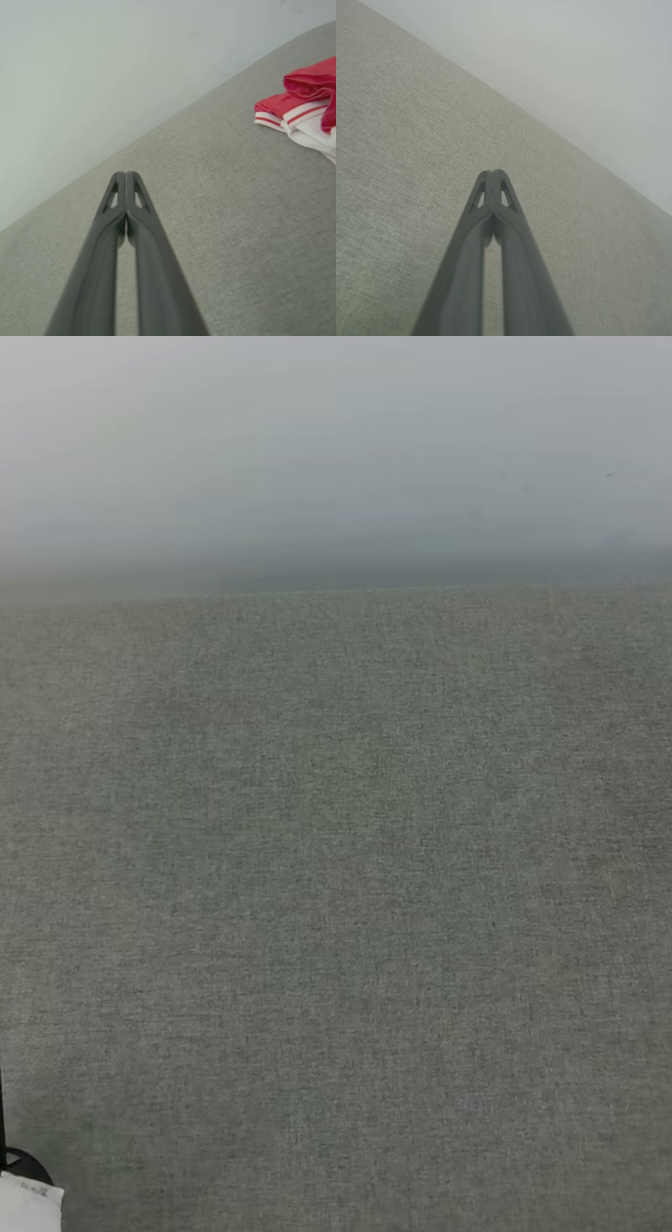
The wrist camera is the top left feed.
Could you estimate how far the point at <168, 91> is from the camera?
60.3 cm
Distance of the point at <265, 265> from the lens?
18.1 cm
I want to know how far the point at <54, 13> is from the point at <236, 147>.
49.8 cm
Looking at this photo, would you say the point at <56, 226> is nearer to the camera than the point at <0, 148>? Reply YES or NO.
YES
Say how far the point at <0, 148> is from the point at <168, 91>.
53.2 cm
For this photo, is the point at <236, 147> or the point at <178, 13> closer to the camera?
The point at <236, 147>
